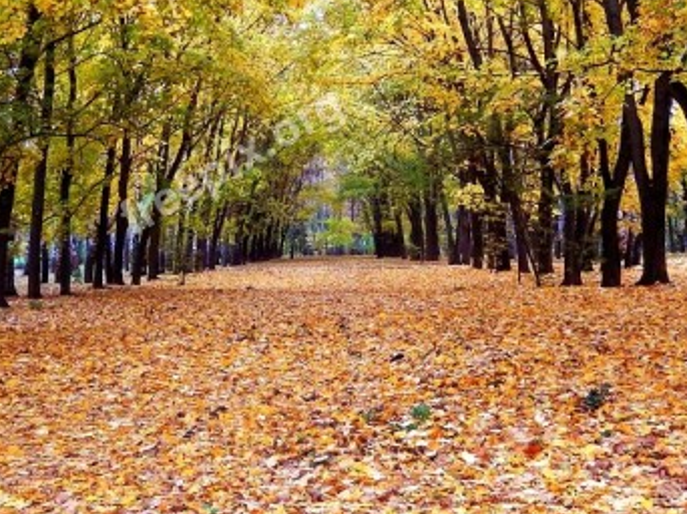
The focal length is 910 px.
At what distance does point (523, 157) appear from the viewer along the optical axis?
70.3 ft

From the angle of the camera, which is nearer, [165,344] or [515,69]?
[165,344]

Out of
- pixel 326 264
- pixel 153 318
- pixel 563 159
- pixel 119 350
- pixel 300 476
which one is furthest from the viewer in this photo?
pixel 326 264

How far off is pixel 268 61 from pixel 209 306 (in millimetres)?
12888

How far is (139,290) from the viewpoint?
25.3 meters

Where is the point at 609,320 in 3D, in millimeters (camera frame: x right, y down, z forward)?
(3687, 868, 12961)

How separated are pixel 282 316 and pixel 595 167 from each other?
1142 centimetres

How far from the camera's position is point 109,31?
21279mm

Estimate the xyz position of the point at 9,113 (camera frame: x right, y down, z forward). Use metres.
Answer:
(-5.29, -2.27, 13.91)

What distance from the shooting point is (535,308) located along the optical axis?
15289 millimetres

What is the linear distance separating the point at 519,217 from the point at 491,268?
853 centimetres

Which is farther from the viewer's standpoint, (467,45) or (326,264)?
(326,264)

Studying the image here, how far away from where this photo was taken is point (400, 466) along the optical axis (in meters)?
7.16

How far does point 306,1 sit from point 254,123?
30637mm

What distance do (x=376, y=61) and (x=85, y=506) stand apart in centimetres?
2158

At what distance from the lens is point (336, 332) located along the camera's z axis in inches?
555

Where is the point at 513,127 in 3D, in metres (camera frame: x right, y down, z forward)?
(4.33, -3.36, 23.55)

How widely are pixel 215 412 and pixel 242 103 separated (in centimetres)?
2228

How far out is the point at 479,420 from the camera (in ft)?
26.7

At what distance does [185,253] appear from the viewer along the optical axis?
1234 inches

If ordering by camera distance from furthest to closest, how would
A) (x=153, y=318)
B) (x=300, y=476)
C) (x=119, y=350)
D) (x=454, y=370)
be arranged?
(x=153, y=318) → (x=119, y=350) → (x=454, y=370) → (x=300, y=476)

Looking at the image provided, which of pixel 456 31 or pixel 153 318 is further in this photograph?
pixel 456 31

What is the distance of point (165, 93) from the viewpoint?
2193cm
